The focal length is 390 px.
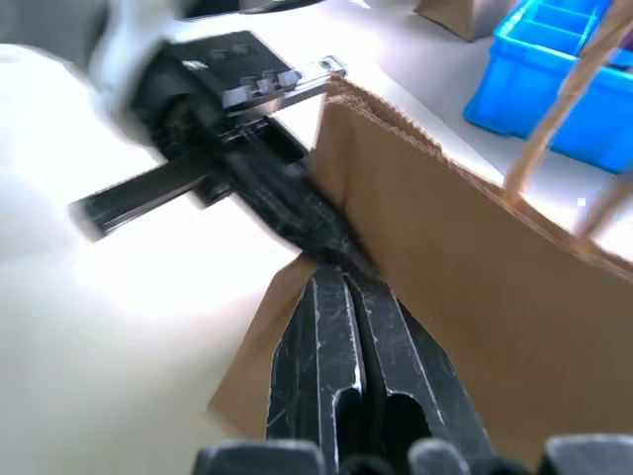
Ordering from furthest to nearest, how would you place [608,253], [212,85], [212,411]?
[212,411], [212,85], [608,253]

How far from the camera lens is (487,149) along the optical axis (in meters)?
0.361

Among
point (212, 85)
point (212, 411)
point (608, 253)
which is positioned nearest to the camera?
point (608, 253)

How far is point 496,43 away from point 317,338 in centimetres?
36.5

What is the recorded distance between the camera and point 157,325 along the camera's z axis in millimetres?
202

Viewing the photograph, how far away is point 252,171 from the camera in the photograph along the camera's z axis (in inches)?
5.19

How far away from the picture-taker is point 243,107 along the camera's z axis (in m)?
0.131

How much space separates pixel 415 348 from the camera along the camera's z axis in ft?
0.219

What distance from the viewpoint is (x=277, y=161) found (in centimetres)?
13.3

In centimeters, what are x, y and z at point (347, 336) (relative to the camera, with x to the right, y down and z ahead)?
(0.6, 1.7, 6.6)

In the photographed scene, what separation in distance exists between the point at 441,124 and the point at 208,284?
28.2 centimetres

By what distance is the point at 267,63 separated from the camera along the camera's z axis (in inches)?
5.52

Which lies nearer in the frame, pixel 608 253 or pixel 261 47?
pixel 608 253

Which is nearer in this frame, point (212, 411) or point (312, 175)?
point (312, 175)

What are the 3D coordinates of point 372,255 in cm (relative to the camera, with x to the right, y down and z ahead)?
(1.7, 0.5, 11.0)

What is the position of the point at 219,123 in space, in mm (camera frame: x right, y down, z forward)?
(-31, -38, 129)

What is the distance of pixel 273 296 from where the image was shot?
12.9 cm

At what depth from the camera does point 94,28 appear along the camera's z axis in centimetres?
12.9

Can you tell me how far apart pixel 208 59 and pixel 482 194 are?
97mm

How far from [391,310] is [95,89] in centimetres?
13.2

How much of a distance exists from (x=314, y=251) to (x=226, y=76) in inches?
2.55

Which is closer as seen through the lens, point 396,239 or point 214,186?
point 396,239
